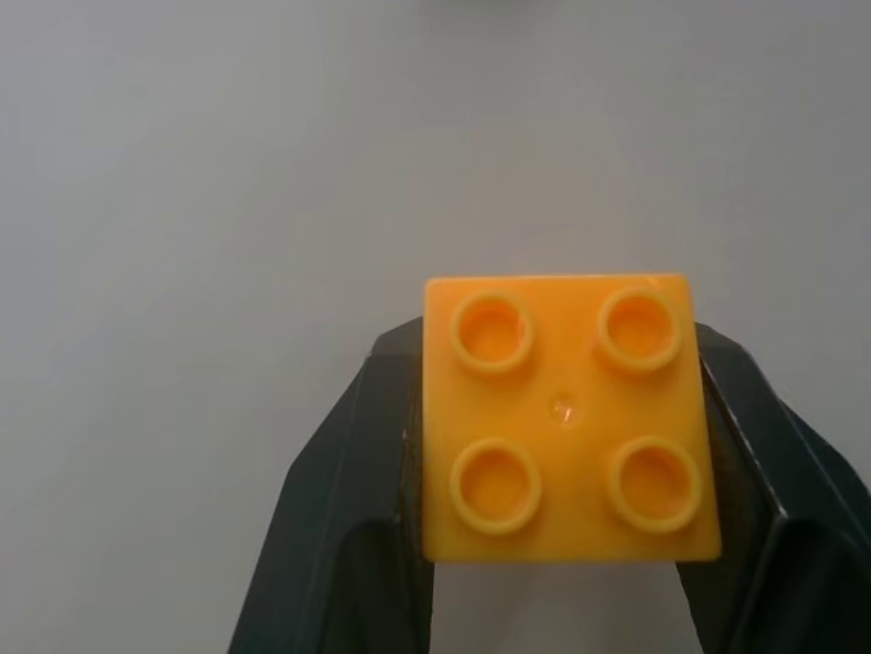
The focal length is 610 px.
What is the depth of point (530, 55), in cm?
14.0
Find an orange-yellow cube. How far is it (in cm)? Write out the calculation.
Location: (567, 432)
Edge pixels: (569, 277), (571, 559)
Size in the image = √((571 − 569)² + (559 − 277)²) = 282 px
Real size ≈ 3.2 cm
Distance = focal length × real size / size in the image = 610 × 3.2 / 282 = 6.9 cm
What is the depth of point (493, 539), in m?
0.067
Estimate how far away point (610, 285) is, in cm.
7.4
